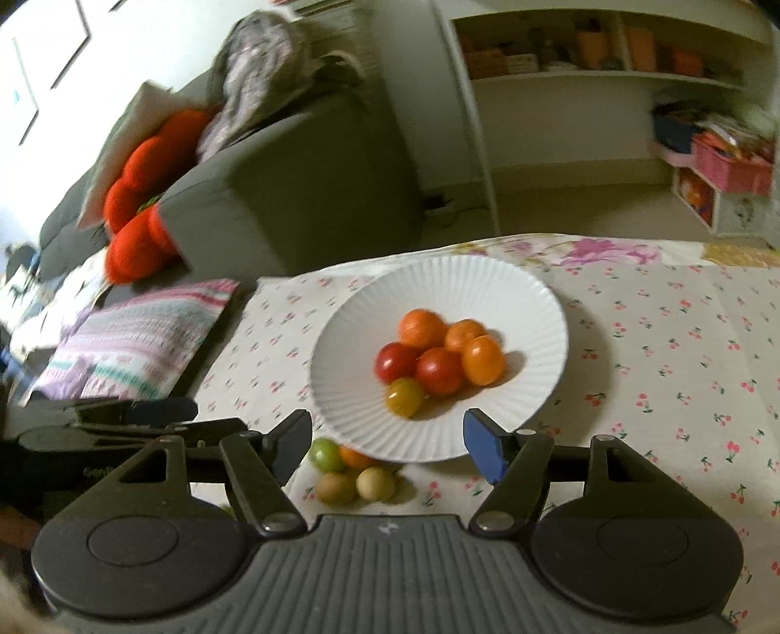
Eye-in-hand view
Would a person carrying the green tomato at pixel (x=323, y=454) over to the white ribbed plate at pixel (x=491, y=291) have to move it toward the right or the left side of the photo?
right
Tell me whether the orange tomato at pixel (x=483, y=360) is left or right of the cherry-print cloth at pixel (x=672, y=366) in the image.
left
Does the orange tomato at pixel (x=483, y=360) measure more than 60 millimetres in width?
no
Image-space vertical direction needed to move the white ribbed plate at pixel (x=491, y=291) onto the green tomato at pixel (x=323, y=454): up or down?
down
